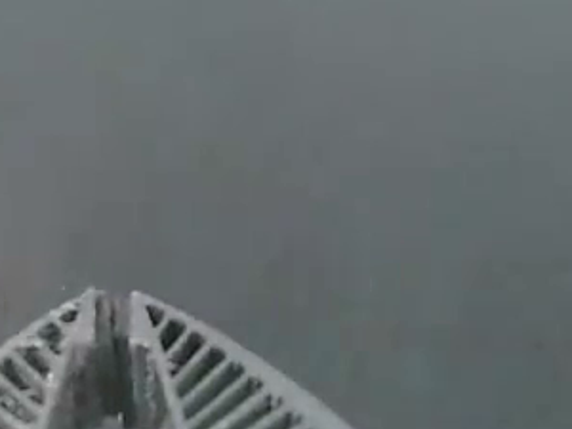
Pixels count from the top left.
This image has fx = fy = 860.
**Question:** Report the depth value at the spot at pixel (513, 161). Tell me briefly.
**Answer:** Somewhere near 32 cm.

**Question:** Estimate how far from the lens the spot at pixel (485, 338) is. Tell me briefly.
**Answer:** That's 27 cm.

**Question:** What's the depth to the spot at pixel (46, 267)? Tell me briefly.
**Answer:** 28 cm.

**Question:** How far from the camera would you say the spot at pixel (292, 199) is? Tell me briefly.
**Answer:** Around 30 cm.

